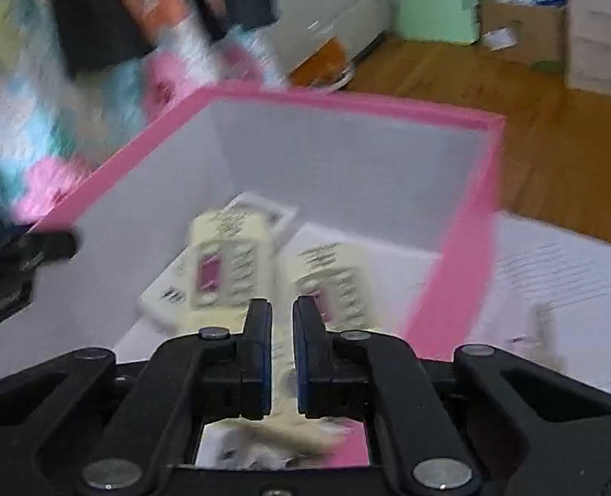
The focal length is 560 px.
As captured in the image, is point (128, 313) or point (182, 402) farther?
point (128, 313)

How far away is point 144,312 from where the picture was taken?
359 millimetres

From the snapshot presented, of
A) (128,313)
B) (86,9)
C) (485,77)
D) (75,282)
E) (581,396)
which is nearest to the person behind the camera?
(581,396)

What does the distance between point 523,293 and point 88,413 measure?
0.962 ft

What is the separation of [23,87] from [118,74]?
25.5 centimetres

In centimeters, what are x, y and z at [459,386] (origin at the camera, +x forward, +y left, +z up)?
(9.1, -2.6, -2.4)

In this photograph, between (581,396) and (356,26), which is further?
(356,26)

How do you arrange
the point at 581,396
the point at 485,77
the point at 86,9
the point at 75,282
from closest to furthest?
1. the point at 581,396
2. the point at 75,282
3. the point at 86,9
4. the point at 485,77

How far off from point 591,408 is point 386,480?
0.120 ft

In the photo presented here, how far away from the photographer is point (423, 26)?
2.31 metres

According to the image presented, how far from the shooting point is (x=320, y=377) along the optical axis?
0.10 meters

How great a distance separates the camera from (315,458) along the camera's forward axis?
0.833ft

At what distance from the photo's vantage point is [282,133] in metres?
0.36

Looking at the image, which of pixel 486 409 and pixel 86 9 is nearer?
pixel 486 409

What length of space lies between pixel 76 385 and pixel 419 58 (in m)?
2.33

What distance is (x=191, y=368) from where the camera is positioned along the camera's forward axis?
8.9 centimetres

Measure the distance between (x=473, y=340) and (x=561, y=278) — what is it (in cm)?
7.3

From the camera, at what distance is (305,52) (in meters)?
1.55

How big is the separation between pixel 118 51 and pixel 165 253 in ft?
2.12

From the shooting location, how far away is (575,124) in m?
1.67

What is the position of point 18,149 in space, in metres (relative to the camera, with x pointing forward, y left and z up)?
(0.776, 0.444, 0.144)

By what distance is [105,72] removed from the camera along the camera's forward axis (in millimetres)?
933

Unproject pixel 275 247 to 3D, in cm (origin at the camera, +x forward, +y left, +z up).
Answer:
(38.2, 2.1, 0.0)
